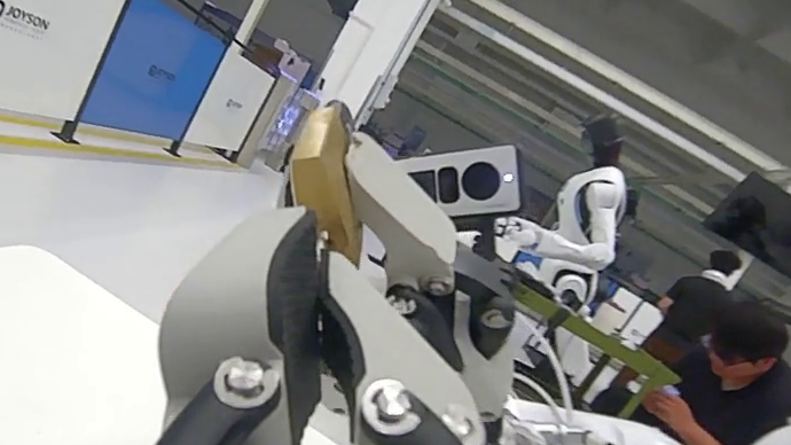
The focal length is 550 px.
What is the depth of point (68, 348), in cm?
53.0
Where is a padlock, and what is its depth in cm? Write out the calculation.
Location: (322, 192)
Edges: (286, 190), (348, 184)
Size in the image = sqrt((348 - 286)**2 + (190 - 184)**2) = 62 px
Physical size ~ 1.6 cm
Depth = focal length * physical size / size in the image = 550 * 1.6 / 62 = 14.2 cm
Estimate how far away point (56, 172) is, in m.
2.79
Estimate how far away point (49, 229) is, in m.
2.20
